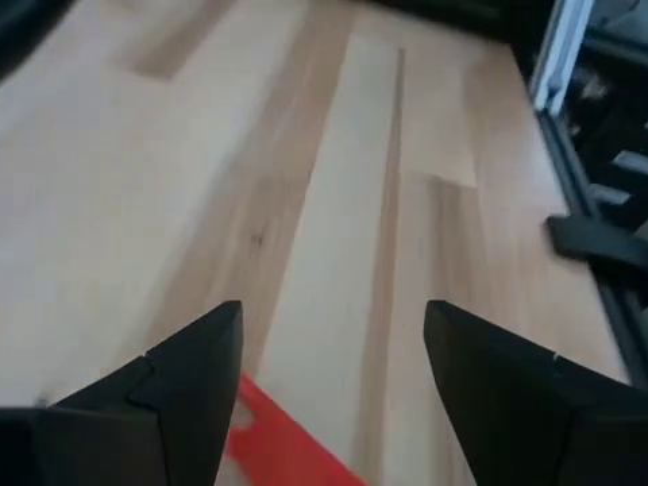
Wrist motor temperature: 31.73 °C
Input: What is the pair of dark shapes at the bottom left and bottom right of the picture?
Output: They are the black fingers of the gripper.
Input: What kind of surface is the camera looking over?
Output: A light wooden tabletop
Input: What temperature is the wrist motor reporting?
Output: 31.73 °C
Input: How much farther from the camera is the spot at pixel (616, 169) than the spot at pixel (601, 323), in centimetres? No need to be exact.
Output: Approx. 26 cm.
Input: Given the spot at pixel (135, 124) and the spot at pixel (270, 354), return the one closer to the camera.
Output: The spot at pixel (270, 354).
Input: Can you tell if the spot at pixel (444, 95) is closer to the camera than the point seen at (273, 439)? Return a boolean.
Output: False
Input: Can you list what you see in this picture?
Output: I see a wooden tabletop, two black gripper fingers, a flat red object, a metal post and some dark equipment.
